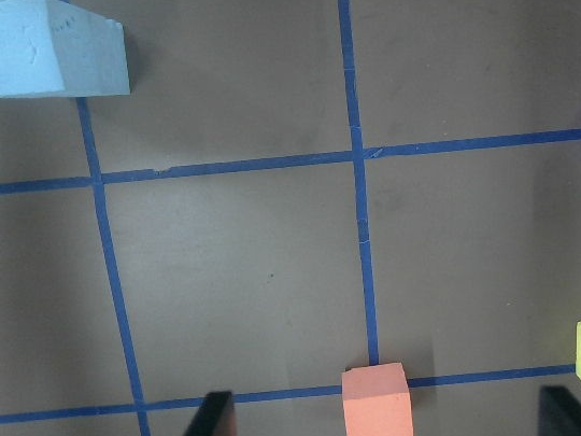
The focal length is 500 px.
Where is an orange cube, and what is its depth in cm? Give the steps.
Location: (377, 397)
Opposite edges: (344, 413), (410, 405)
Size in pixels = sqrt((410 - 344)^2 + (413 - 405)^2) = 66 px
Actual size: about 6.0 cm
Depth = focal length * actual size / size in pixels = 500 * 6.0 / 66 = 45.5 cm
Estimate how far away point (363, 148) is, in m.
0.460
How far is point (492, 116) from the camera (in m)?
0.456
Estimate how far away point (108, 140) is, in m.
0.457
